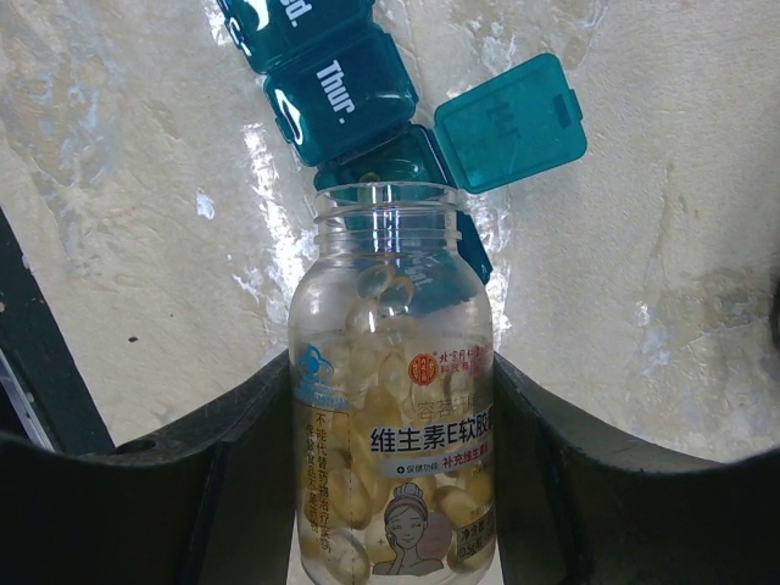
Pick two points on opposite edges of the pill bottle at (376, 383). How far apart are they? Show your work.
Physical size ~ 4.5 cm
Endpoints: (292, 385), (491, 382)
Size in the image = sqrt((491 - 292)**2 + (385 - 382)**2) = 199 px
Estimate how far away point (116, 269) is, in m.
0.177
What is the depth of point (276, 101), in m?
0.138
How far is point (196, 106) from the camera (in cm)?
16.0
